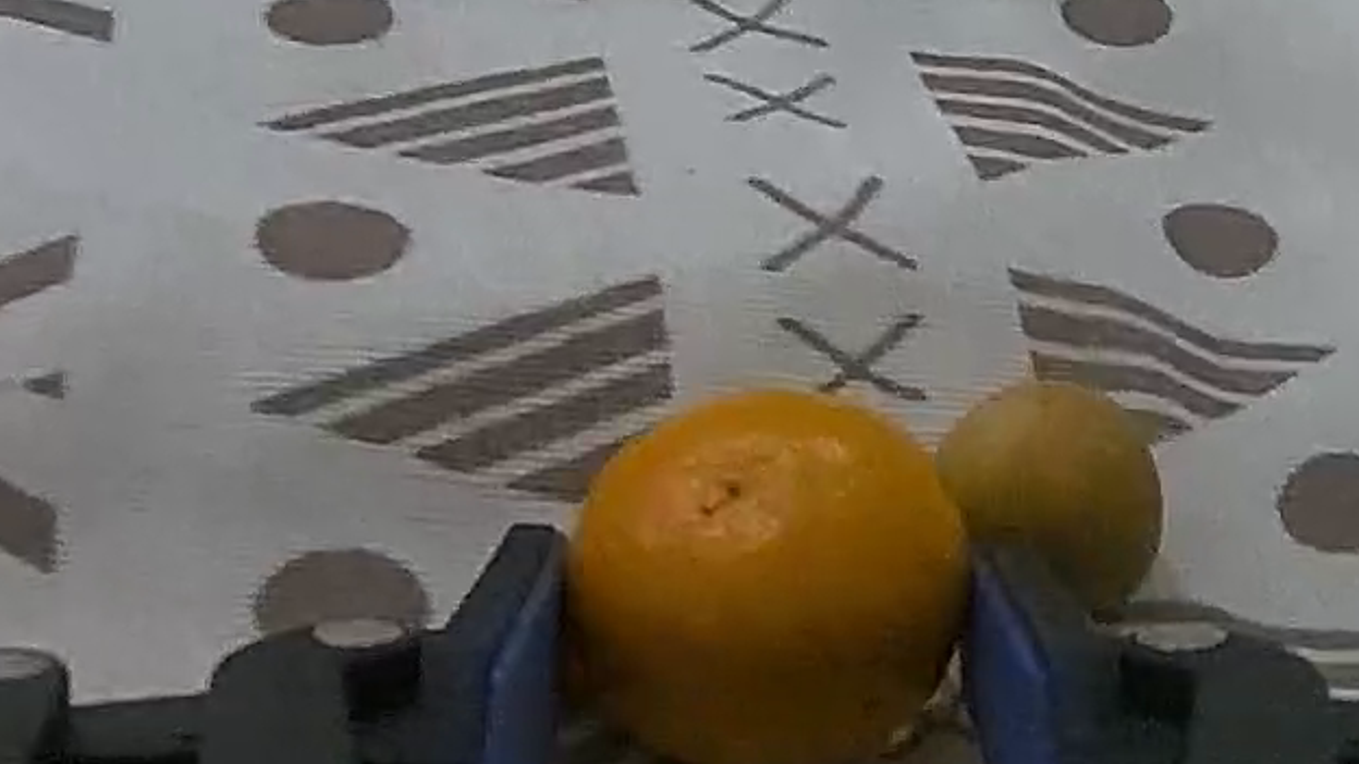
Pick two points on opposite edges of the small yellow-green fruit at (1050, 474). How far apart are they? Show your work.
Physical size ~ 2.7 cm
Edges: (956, 421), (1159, 536)
Apparent size = sqrt((1159 - 956)**2 + (536 - 421)**2) = 233 px
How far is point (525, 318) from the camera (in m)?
0.191
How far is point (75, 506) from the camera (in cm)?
16.4
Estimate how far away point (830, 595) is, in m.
0.136
